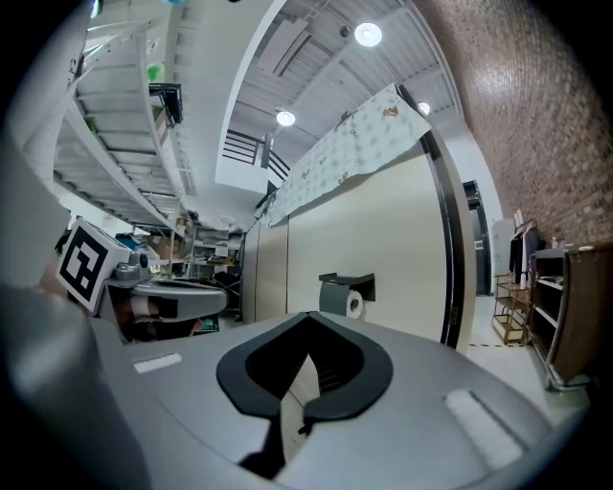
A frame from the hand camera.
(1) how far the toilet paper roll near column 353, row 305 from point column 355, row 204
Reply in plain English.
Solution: Around 0.34 meters, point to point.
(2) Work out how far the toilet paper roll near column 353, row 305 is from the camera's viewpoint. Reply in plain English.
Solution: 0.41 meters or so.
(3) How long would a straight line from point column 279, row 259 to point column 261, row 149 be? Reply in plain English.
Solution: 2.91 meters
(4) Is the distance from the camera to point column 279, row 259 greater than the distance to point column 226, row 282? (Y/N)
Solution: N
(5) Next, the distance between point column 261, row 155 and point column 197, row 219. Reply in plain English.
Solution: The distance is about 1.82 meters.
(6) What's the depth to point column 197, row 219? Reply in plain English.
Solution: Roughly 2.27 meters from the viewpoint.
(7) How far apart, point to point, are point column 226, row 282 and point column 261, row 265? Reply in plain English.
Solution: Just about 1.15 meters.
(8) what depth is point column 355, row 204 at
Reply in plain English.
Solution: Roughly 0.48 meters.
